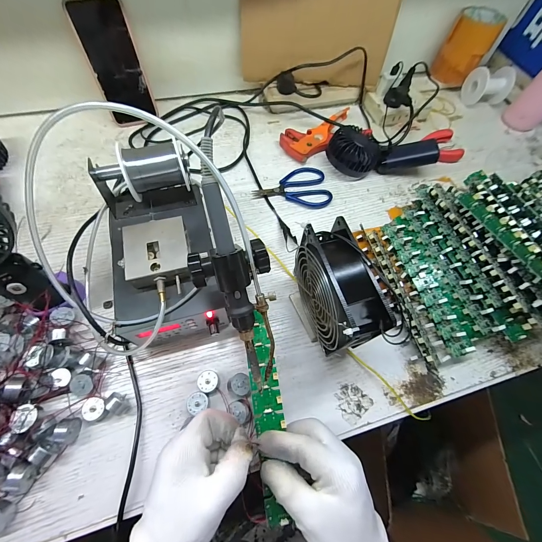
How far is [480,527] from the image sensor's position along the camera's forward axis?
2.157ft

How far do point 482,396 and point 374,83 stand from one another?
2.608ft

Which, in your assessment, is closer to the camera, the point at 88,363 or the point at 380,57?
the point at 88,363

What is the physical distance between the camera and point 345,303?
228 millimetres

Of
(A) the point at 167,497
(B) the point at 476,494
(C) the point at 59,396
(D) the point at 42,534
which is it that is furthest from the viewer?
(B) the point at 476,494

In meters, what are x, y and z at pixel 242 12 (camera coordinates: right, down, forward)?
(-0.047, -0.422, 0.436)

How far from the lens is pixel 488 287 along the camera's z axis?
0.333 meters

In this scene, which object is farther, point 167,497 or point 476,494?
point 476,494

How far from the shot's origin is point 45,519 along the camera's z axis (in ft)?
0.817

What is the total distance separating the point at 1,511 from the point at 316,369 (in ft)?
1.060

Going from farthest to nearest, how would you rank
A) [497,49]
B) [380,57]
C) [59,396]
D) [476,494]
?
[476,494] → [497,49] → [380,57] → [59,396]

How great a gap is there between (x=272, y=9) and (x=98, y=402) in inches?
24.51

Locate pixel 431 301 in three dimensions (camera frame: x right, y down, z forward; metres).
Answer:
(0.208, 0.040, 0.345)

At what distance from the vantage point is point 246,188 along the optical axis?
0.441m

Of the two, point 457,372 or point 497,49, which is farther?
point 497,49

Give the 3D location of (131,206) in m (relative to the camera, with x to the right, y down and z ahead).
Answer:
(-0.172, -0.079, 0.329)

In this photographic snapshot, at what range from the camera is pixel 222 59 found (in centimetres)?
51.2

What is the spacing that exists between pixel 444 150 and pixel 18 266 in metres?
0.653

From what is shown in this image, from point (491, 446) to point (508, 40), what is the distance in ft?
3.133

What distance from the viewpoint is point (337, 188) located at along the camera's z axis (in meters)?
0.452

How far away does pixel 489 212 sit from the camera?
0.339m

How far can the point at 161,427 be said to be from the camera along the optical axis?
0.289 m

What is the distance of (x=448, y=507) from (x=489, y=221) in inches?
32.37
